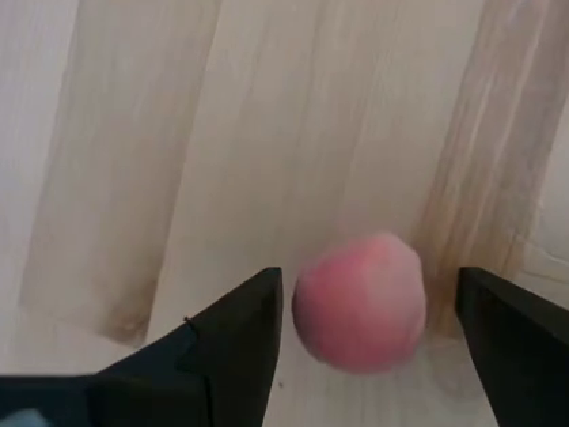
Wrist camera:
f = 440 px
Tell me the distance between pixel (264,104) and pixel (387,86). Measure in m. 0.034 m
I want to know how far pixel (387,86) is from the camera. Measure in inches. 4.4 in
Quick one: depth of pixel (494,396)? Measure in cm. 8.4 cm
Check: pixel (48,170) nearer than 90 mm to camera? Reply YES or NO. NO
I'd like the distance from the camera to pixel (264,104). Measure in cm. 12.2 cm
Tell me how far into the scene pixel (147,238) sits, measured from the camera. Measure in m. 0.135 m
